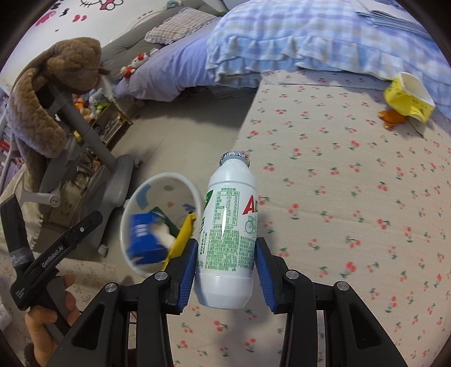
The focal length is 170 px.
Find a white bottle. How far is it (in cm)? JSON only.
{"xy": [223, 282], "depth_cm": 9.0}
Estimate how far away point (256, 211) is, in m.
0.12
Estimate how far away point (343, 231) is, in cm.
15.0
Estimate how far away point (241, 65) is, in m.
0.34
